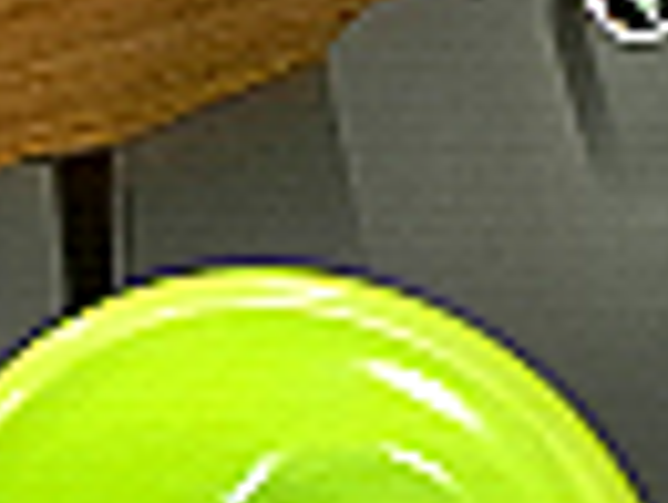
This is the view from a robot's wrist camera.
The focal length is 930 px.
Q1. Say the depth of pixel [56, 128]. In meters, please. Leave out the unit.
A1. 0.851

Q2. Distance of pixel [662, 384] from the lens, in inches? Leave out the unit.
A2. 14.9

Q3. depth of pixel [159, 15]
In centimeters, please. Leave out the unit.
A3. 85.9

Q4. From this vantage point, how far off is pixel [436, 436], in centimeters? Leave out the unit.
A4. 16.9

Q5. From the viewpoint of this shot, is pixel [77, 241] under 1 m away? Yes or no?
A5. Yes

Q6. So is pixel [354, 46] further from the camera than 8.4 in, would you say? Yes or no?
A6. Yes

